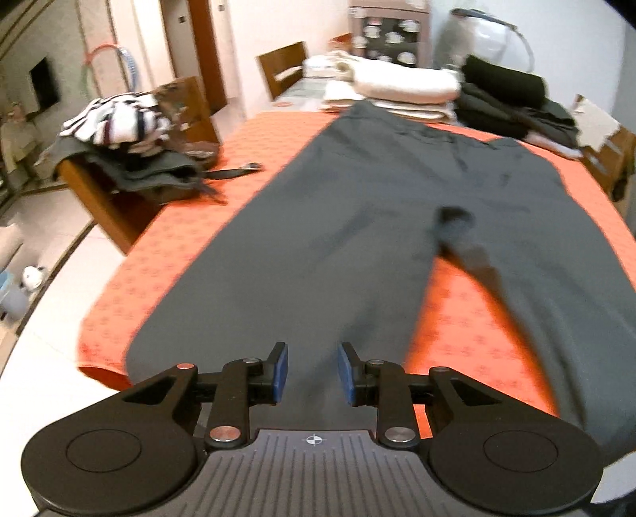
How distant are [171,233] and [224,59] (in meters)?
3.51

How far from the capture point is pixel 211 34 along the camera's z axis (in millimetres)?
2444

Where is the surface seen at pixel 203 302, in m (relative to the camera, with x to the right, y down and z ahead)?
(-0.104, 0.025, 0.266)

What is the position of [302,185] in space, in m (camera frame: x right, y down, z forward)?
(-0.014, -0.112, 0.362)

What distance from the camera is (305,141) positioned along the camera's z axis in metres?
0.49

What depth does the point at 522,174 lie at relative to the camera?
0.35 meters

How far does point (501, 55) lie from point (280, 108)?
729 mm

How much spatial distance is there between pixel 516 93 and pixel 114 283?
0.80 meters

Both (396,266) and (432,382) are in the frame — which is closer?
(432,382)

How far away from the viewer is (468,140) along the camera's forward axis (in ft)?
1.45

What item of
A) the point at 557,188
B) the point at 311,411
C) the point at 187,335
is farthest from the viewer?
the point at 557,188

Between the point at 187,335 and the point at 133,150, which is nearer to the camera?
the point at 187,335

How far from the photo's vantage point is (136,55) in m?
1.81

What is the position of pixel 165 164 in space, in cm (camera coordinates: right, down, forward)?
(-22.6, -16.9, 39.3)

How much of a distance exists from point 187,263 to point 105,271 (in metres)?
1.57

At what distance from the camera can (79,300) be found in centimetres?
132.2

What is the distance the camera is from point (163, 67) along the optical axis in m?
2.10

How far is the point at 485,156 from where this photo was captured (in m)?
0.40

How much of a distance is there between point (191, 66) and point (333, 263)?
12.506 feet

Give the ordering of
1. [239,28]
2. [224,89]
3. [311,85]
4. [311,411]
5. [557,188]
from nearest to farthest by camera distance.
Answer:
[311,411] < [557,188] < [311,85] < [239,28] < [224,89]

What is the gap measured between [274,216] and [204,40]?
368.2cm

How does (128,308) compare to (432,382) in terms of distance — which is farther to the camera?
(128,308)

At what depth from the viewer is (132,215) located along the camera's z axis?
17.45 inches
